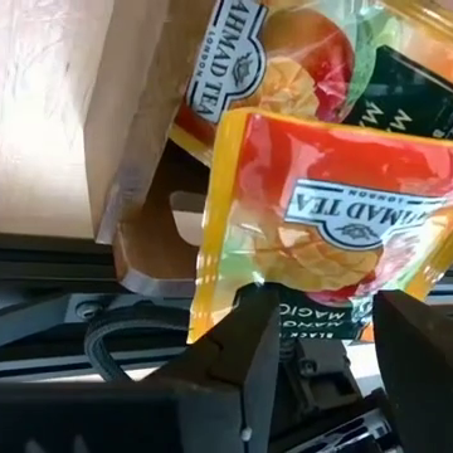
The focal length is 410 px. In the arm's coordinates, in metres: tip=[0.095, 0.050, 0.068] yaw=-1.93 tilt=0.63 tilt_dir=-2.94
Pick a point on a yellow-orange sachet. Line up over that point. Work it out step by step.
Yellow-orange sachet: at (347, 214)
Going straight down, the gripper lands at: (326, 296)
Offset right in the image ≈ 0.005 m
Offset up in the image ≈ 0.026 m
Image right, in the arm's axes = (cos(yaw), sin(yaw)) = (cos(-1.93), sin(-1.93)) = (-0.352, -0.936)
Image up, in the arm's axes = (-sin(yaw), cos(yaw)) = (0.936, -0.352)
Move = offset right × image right + offset up × image up = 0.005 × (-0.352, -0.936) + 0.026 × (0.936, -0.352) = (0.023, -0.014) m
Target = tip + move = (0.095, 0.050) + (0.023, -0.014) = (0.118, 0.036) m
Distance to move = √(0.023² + (-0.014)²) = 0.027 m
Lined up to begin with (within 0.02 m)? 0.027 ≥ 0.02, so no
